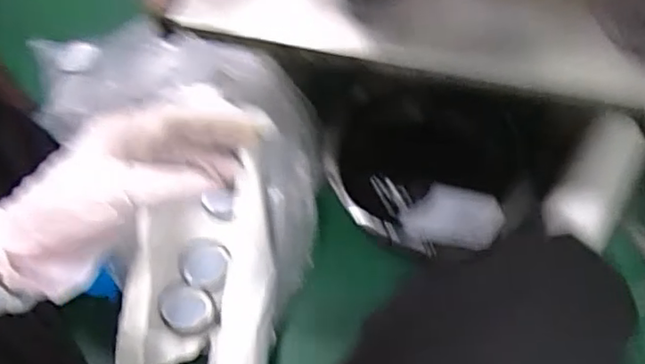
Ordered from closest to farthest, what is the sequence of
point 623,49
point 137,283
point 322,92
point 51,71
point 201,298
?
point 623,49, point 137,283, point 201,298, point 322,92, point 51,71

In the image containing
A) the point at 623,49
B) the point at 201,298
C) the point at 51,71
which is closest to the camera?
the point at 623,49

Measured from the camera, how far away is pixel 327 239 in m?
0.825

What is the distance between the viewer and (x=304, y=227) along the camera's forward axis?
824mm

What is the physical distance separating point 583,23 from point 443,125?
303mm

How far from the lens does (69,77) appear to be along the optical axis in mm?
971

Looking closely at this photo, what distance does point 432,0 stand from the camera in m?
0.612

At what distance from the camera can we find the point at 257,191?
0.832 m

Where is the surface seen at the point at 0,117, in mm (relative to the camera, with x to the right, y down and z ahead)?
(-256, -51, 498)

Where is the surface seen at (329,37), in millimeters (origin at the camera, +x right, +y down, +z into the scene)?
(7, -141, 612)

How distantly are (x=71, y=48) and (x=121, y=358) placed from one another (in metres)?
0.549

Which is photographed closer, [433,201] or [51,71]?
[433,201]

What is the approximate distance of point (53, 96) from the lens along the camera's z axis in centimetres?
98.9

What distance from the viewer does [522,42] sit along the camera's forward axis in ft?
1.976

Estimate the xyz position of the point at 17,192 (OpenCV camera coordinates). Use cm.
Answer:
(-16.1, 0.5, 33.1)

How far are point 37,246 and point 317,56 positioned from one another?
0.355 meters

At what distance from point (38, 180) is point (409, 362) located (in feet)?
0.828

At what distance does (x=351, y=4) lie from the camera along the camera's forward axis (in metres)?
0.625

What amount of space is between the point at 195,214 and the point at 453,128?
1.207ft

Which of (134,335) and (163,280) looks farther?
(163,280)

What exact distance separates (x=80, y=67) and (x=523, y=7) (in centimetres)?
70.9

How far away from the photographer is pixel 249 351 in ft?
2.303
